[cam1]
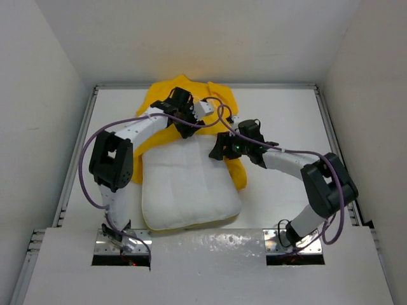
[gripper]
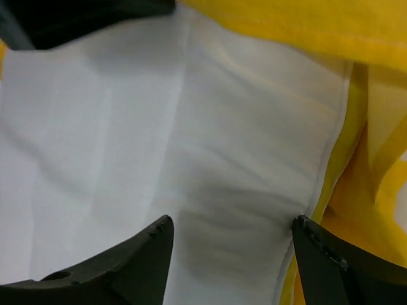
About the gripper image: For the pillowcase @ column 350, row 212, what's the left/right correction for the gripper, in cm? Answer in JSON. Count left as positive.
{"left_cm": -5.8}
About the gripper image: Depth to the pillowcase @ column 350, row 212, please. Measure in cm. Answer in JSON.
{"estimate_cm": 14.0}
